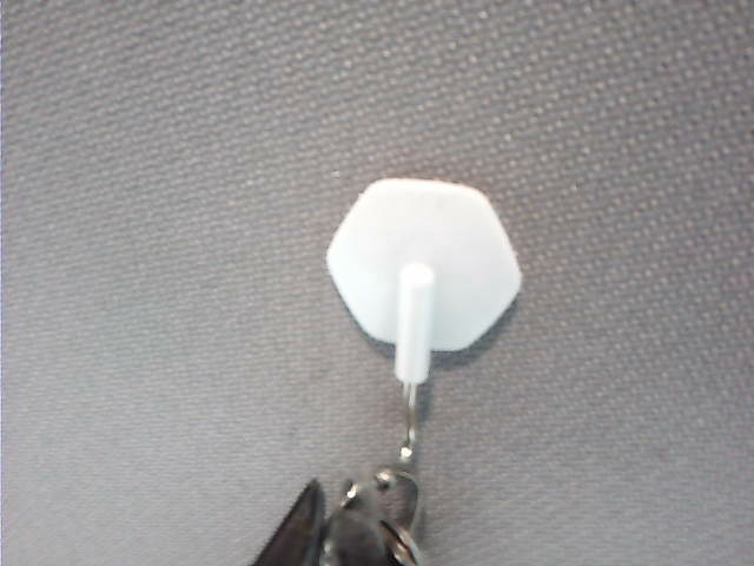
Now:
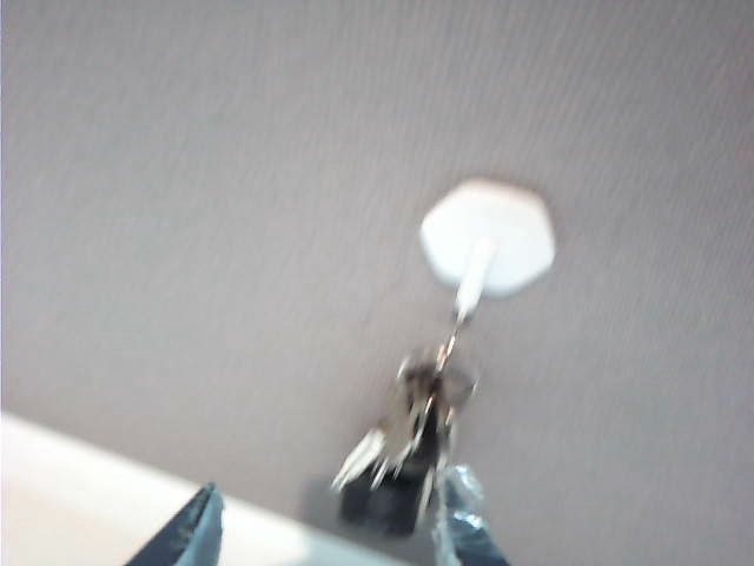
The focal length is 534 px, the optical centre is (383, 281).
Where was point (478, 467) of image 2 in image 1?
out of view
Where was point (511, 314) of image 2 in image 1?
[485, 385]
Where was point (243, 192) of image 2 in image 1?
[95, 251]
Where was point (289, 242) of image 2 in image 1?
[165, 317]
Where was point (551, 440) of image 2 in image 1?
out of view
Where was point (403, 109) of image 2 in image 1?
[270, 81]
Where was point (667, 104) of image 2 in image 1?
out of view
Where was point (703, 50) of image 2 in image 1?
out of view
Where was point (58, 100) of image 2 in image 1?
out of view
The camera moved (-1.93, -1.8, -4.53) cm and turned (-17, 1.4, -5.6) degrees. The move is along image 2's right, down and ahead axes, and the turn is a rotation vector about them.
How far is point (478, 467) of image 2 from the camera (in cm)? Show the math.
Match in image 1: out of view, so can't triangulate
Estimated depth ≈ 20.3 cm
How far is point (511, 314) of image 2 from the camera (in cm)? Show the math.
Match in image 1: (485, 385)
Lens distortion: small
Corrected for the turn = (485, 385) rotated by (17, -1.4, 5.6) degrees = (467, 234)
Shift in y = 234 - 314 = -80 px
Pixels from centre = 234 - 281 = -47 px
Depth = (focal length · move down - pixels from centre · move ahead) / shift = (534 · (-1.8) - (-47) · (-4.53)) / (-80) = (-961.2 - 212.91) / (-80) = -1174.11 / (-80) = 14.7 cm
